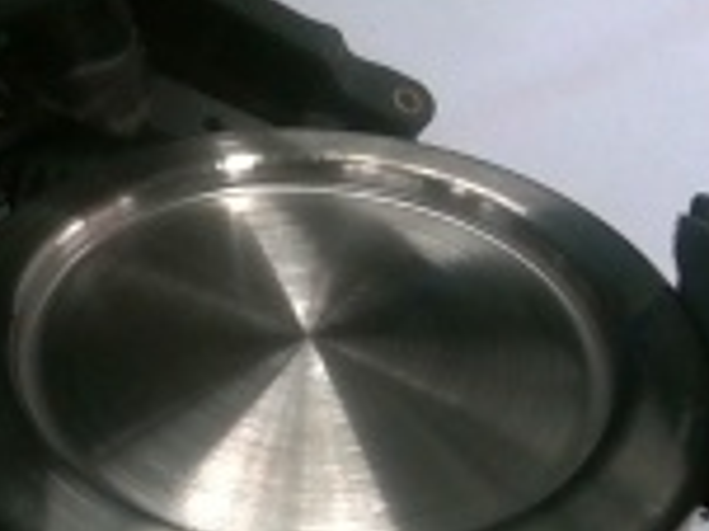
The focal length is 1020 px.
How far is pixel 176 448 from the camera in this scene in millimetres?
80

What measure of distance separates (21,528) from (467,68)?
412 millimetres

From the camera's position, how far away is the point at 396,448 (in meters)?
0.083

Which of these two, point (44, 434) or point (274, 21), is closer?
point (44, 434)

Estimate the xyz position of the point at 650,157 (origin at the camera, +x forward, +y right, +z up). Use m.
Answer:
(0.414, 0.113, 0.043)

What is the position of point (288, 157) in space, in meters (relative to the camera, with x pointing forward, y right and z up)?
(0.106, -0.007, 0.011)

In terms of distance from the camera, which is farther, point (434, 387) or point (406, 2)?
point (406, 2)

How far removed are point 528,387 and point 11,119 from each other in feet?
0.235

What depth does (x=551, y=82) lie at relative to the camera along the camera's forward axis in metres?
0.454

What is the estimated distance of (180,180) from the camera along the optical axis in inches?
3.98

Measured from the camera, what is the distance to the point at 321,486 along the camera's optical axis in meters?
0.079

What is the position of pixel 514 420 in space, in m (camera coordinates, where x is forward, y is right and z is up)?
(0.086, 0.012, -0.012)

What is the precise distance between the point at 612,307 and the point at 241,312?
0.033 metres

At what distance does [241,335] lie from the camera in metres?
0.090

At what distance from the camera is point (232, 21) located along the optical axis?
14.9 centimetres

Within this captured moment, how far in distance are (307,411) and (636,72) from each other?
1.325 ft

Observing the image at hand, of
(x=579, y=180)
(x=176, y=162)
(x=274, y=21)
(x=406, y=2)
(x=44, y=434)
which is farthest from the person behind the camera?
(x=406, y=2)

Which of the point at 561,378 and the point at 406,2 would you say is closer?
the point at 561,378

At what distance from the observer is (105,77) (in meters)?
0.127

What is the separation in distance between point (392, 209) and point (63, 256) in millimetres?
32

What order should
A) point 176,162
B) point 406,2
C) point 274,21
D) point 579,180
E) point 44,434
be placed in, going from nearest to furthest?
point 44,434 < point 176,162 < point 274,21 < point 579,180 < point 406,2

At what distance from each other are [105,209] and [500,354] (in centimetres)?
3.9

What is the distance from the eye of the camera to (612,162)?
411mm
